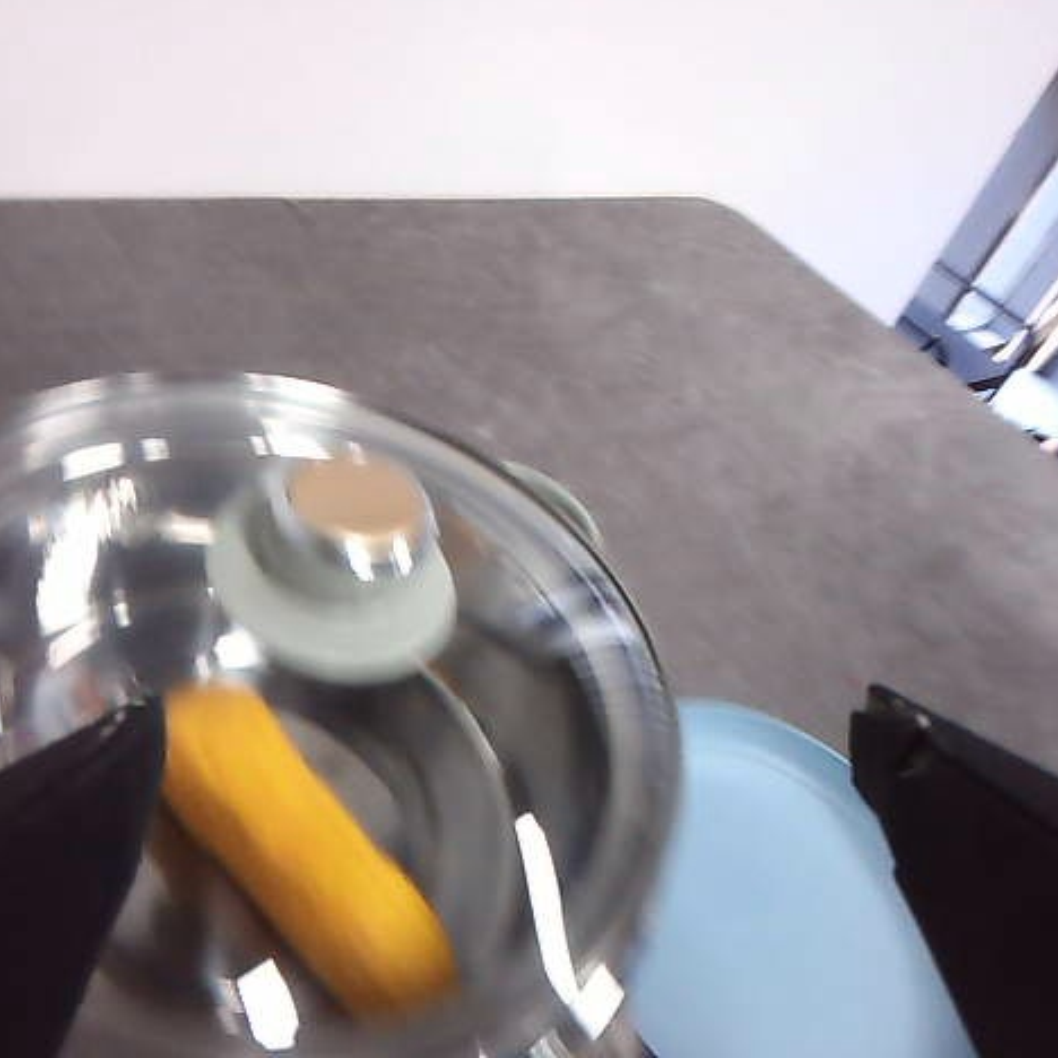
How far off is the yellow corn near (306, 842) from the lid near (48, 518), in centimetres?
Approx. 13.1 cm.
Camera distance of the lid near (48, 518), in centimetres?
Approx. 32.7 cm.
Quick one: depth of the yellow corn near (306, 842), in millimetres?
Approx. 314 mm.
